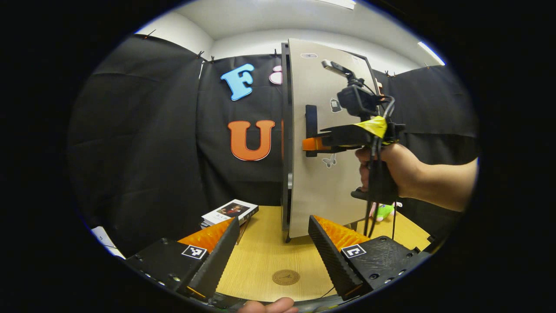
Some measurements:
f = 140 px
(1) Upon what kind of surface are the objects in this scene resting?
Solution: A light wooden tabletop
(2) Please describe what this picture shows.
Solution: A fisheye view shows a gripper's two jaws in front of a pale upright panel, with a person's hand holding a second gripper device at the right and colourful letters on a black curtain behind.
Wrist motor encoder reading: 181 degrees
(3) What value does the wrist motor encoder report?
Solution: The wrist motor encoder reports 181 degrees.
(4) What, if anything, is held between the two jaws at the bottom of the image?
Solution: Nothing
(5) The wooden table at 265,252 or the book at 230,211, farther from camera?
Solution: book
